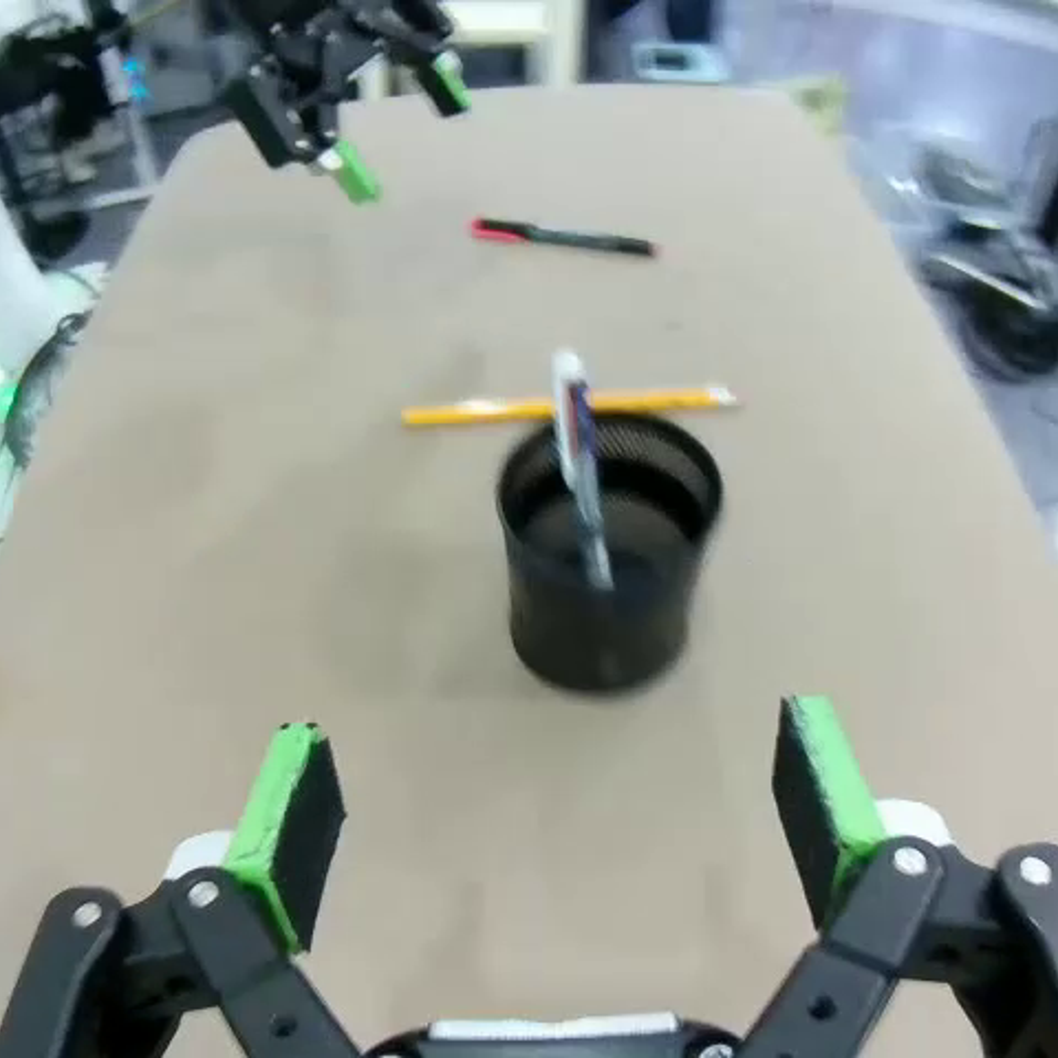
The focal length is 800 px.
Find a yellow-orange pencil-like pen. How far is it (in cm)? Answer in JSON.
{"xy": [697, 397], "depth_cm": 43.4}
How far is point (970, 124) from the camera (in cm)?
230.6
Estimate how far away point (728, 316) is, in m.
0.48
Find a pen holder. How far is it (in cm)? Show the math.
Location: (589, 638)
Edge pixels: (610, 415), (610, 691)
Size in pixels = 691 - 415 = 276 px
Physical size ≈ 11.5 cm
Distance from the camera = focal length * physical size / size in pixels = 800 * 11.5 / 276 = 33.3 cm
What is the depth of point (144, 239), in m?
0.56
